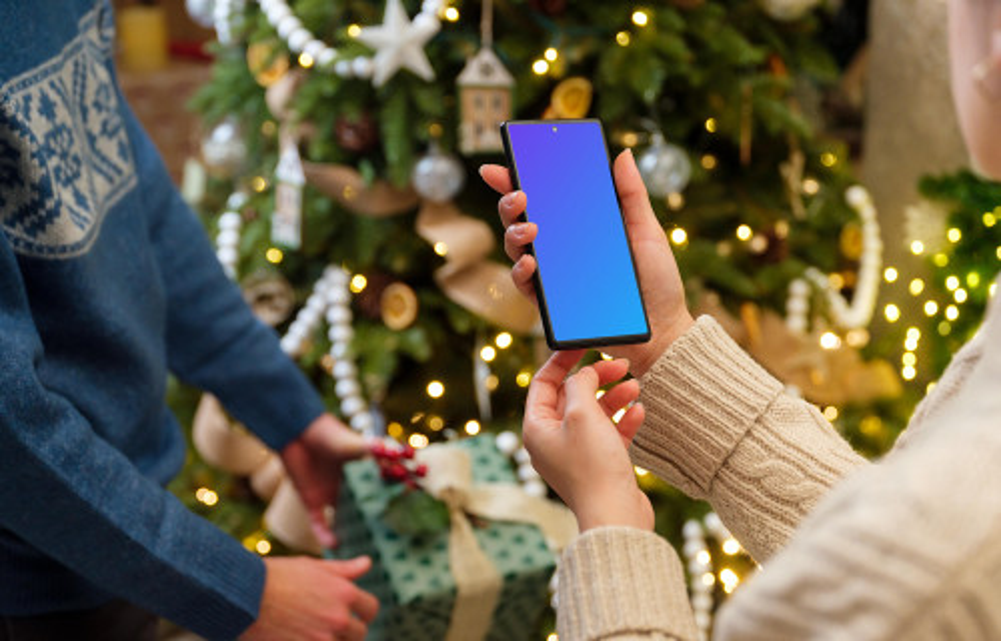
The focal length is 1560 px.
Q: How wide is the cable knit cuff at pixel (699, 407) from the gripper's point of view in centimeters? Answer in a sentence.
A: Measured across, the cable knit cuff at pixel (699, 407) comes to 10.2 cm.
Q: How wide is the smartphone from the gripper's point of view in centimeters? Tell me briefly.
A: Measured across, the smartphone comes to 6.5 cm.
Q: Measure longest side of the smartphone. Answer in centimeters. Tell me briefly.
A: Physically, the smartphone is about 15.4 cm in length.
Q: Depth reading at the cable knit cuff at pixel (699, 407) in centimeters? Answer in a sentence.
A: From where the picture was taken, the cable knit cuff at pixel (699, 407) is about 102.2 cm away.
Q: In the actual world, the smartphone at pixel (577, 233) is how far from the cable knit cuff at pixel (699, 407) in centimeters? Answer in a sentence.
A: distance from the smartphone at pixel (577, 233) to the cable knit cuff at pixel (699, 407) is roughly 14.1 cm
